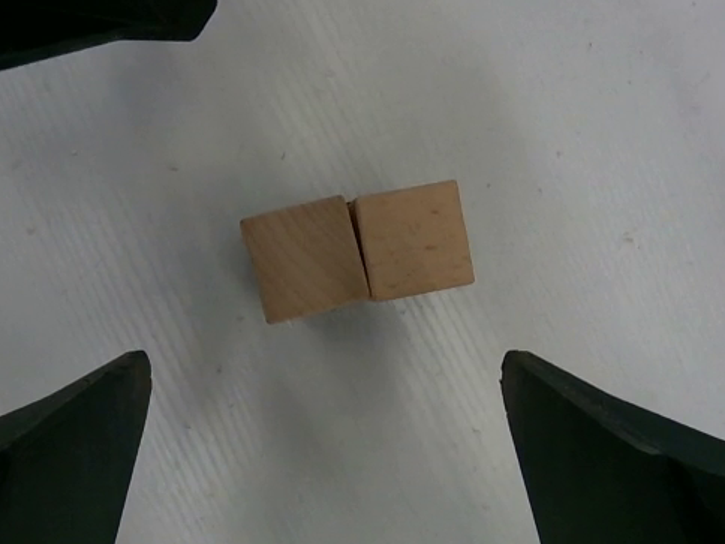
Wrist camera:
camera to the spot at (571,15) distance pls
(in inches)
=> Around 8.8in
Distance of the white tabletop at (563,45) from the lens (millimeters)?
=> Around 224mm
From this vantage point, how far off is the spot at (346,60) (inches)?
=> Around 8.4in
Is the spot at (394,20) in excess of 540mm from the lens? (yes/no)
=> No
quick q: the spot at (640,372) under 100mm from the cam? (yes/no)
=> No
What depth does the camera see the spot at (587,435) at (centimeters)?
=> Around 10.1cm
